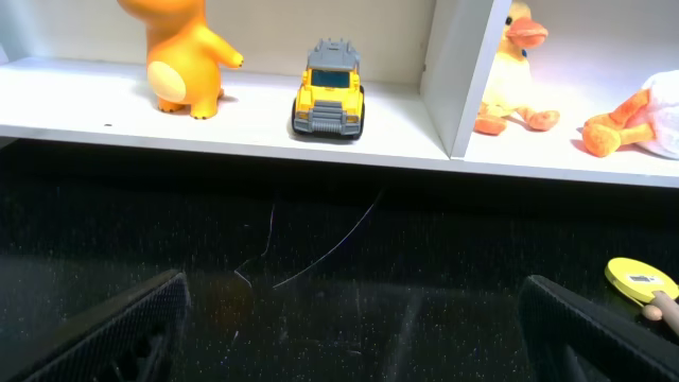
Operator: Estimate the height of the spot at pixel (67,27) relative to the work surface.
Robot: approximately 13.1 cm
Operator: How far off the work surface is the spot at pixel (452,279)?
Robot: approximately 0.0 cm
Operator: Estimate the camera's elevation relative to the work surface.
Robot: approximately 23.2 cm
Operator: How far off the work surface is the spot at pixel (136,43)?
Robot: approximately 11.8 cm
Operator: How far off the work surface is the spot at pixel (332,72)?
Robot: approximately 15.0 cm
